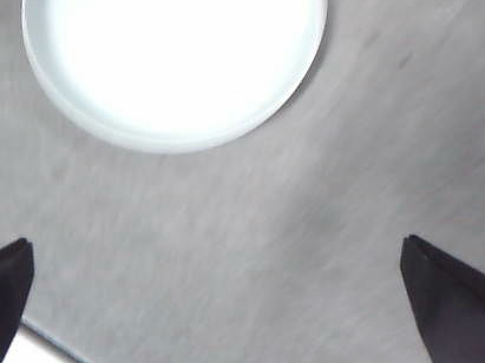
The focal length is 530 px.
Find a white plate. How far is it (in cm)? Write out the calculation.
Pixel: (175, 4)
Endpoints: (23, 8), (326, 8)
Size in the image = 326 - 23 = 303 px
Real size ≈ 18.6 cm
Distance from the camera = focal length * real size / size in the image = 530 * 18.6 / 303 = 32.5 cm
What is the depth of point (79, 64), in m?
0.335
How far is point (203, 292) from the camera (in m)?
0.308
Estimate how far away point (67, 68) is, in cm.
33.3
